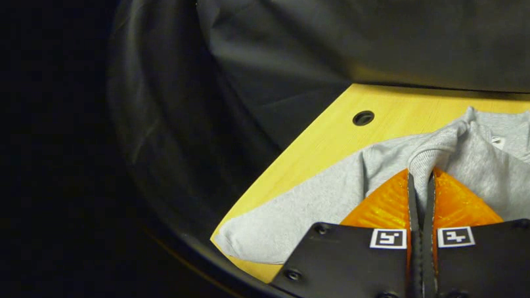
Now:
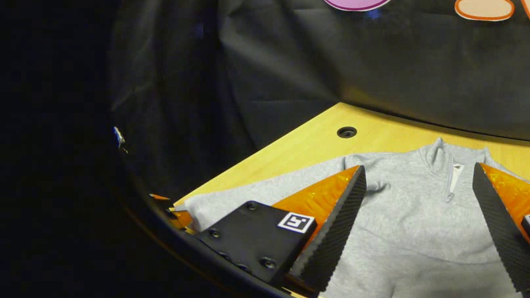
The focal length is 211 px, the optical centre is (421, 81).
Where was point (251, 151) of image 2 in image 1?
[275, 154]
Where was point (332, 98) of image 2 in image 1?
[342, 82]
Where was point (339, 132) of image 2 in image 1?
[355, 120]
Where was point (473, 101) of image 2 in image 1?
[502, 57]
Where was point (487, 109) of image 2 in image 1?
[521, 64]
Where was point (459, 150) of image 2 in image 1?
[496, 118]
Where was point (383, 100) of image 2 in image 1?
[397, 73]
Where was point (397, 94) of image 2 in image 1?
[410, 63]
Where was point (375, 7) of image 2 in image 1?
out of view
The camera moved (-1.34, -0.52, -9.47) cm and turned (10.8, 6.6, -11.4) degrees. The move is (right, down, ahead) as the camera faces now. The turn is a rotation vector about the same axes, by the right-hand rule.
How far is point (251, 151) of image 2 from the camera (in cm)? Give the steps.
Same point in image 1: (275, 154)
Lens distortion: too large to triangulate
Depth: about 65.2 cm
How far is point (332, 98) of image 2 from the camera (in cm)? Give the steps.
Same point in image 1: (342, 82)
Lens distortion: too large to triangulate
Depth: about 66.5 cm
